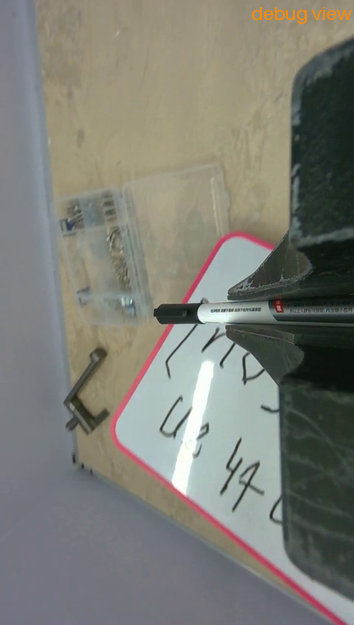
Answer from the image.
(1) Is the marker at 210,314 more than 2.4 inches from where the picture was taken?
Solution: Yes.
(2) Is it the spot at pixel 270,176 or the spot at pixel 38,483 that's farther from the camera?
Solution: spot at pixel 38,483
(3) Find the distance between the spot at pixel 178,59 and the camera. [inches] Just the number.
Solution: 14.2
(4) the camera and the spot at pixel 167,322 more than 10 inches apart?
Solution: No.
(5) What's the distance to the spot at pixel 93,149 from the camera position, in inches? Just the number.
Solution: 18.1
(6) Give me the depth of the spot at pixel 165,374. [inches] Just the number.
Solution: 13.9
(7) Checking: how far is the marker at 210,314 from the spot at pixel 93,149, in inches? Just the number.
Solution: 16.2
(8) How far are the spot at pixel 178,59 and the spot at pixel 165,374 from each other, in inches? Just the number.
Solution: 14.1
